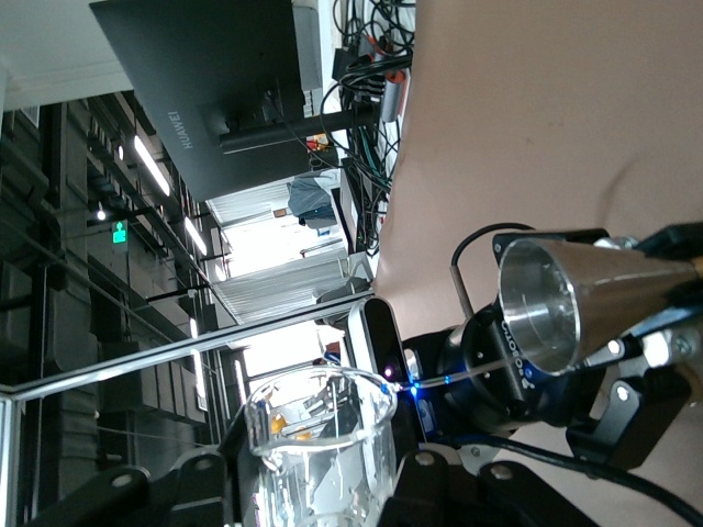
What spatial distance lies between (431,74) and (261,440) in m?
0.534

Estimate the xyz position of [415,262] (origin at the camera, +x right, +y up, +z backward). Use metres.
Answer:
(0.124, 0.005, -0.860)

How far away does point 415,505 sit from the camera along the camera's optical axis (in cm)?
9.0

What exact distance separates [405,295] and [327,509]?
0.893m

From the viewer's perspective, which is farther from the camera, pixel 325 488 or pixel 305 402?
pixel 305 402

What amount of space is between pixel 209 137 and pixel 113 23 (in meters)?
0.283

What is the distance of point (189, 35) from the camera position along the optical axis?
72.4 cm

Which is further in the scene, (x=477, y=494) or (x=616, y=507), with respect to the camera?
(x=616, y=507)

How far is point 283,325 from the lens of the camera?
4.481ft

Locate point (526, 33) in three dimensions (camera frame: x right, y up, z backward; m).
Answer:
(0.144, 0.194, -0.352)

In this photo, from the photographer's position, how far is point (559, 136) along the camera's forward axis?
13.57 inches

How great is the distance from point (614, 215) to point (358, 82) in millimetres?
518

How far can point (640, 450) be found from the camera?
0.198 meters

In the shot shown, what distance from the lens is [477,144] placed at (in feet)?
1.588

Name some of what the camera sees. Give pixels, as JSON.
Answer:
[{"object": "clear glass", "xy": [319, 444]}]

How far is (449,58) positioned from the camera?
0.494 meters

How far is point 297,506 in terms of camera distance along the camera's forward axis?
0.131 metres

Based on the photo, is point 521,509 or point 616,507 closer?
point 521,509
